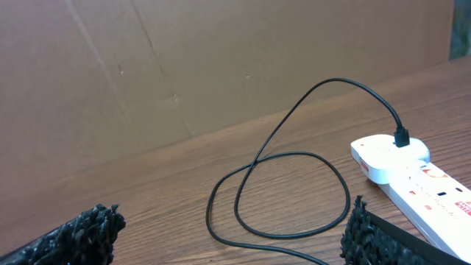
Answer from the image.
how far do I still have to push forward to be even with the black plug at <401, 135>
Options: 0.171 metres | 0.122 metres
0.171 metres
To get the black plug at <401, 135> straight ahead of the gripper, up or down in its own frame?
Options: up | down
down
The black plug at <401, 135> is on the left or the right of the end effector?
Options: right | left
right
